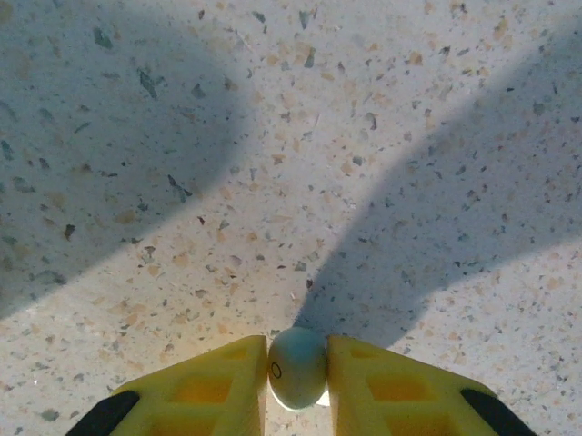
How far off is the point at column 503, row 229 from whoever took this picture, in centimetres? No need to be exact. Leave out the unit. 11
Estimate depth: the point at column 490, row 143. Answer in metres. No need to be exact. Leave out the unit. 0.10
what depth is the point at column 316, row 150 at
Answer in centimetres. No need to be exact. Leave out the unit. 9
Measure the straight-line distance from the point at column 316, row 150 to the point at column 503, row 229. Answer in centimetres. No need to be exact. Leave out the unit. 7
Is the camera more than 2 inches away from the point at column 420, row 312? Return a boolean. true
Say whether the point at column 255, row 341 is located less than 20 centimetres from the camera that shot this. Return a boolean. true
